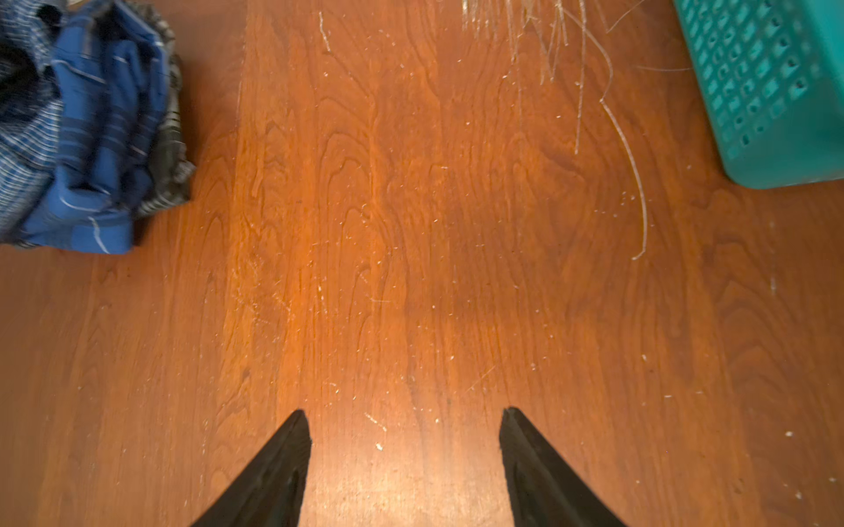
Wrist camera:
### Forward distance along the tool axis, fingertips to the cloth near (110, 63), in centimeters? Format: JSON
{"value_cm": 21.9}

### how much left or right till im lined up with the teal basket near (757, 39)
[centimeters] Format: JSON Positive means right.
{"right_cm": 17.0}

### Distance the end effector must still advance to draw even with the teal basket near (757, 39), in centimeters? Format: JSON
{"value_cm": 10.8}

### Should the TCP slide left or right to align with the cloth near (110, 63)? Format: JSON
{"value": "left"}

